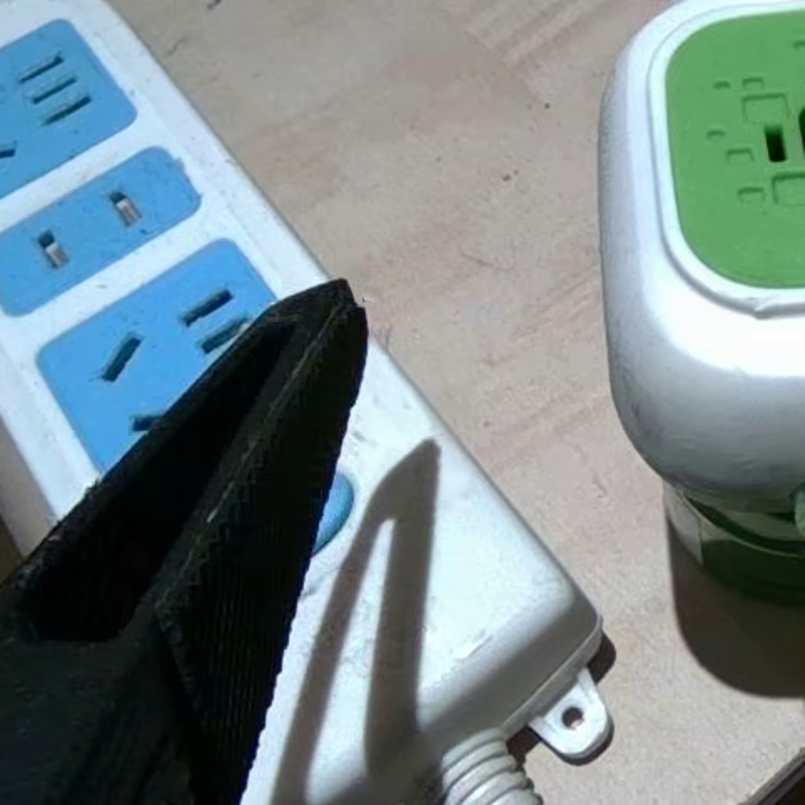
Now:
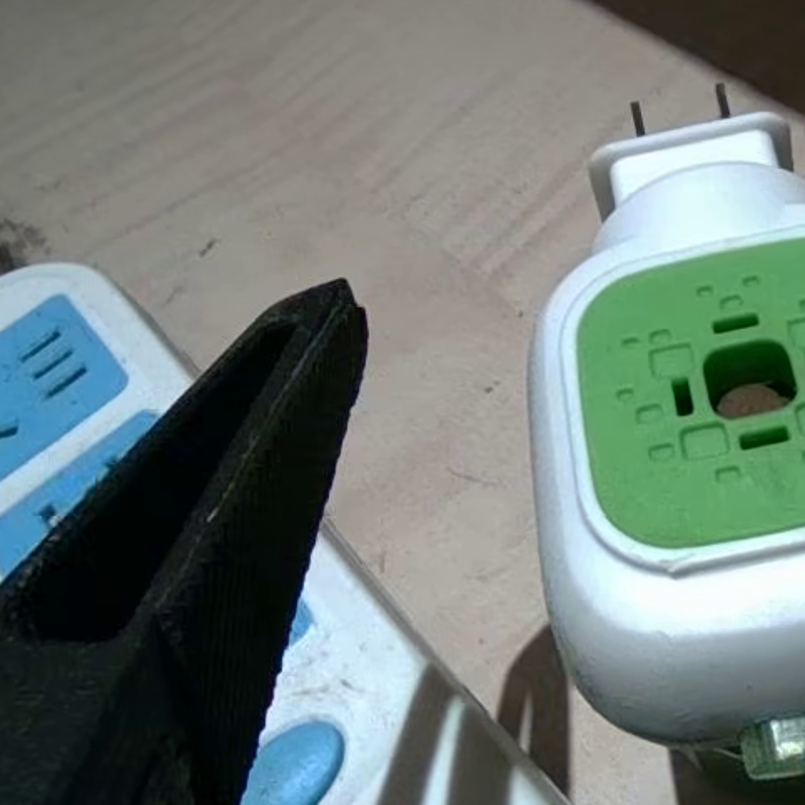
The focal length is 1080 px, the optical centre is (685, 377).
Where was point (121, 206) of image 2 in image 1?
out of view
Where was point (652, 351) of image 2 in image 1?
[744, 97]
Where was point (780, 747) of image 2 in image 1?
out of view
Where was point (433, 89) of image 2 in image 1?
out of view
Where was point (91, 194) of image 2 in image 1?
out of view
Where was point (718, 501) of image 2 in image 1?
out of view
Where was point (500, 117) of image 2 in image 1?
out of view
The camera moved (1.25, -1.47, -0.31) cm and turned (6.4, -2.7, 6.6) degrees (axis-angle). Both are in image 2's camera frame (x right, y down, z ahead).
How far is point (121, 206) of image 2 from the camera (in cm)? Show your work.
Same point in image 1: out of view, so can't triangulate
Depth ≈ 27.9 cm
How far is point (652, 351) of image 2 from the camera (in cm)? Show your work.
Same point in image 1: (744, 97)
Lens distortion: small
Without the rotation = (744, 97) rotated by (-6.4, 2.7, -6.6) degrees = (768, 214)
Parallax in y = 214 - 351 = -137 px
Pixels from centre = 214 - 377 = -163 px
Depth = (focal length × move down - pixels from centre × move ahead) / parallax = (1080 × (-1.47) - (-163) × (-0.31)) / (-137) = (-1587.6 - 50.53) / (-137) = -1638.13 / (-137) = 12.0 cm
